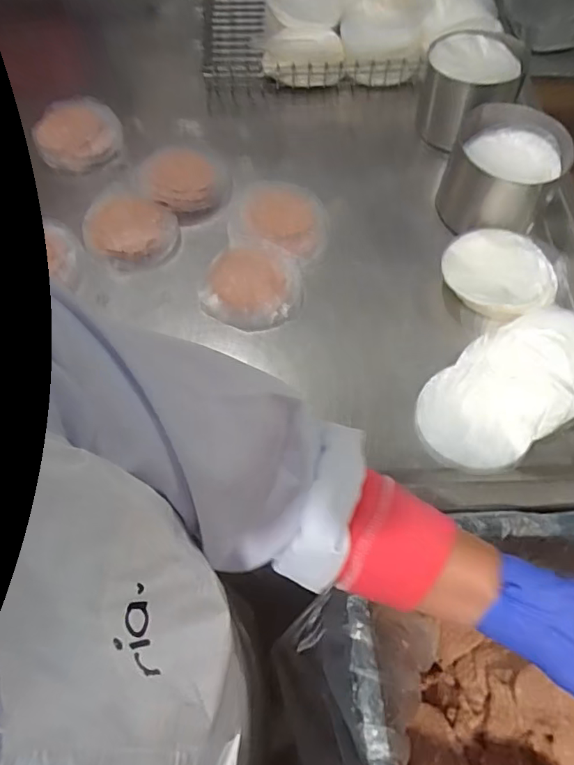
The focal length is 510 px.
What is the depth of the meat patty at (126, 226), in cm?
67.8
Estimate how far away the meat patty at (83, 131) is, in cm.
75.4
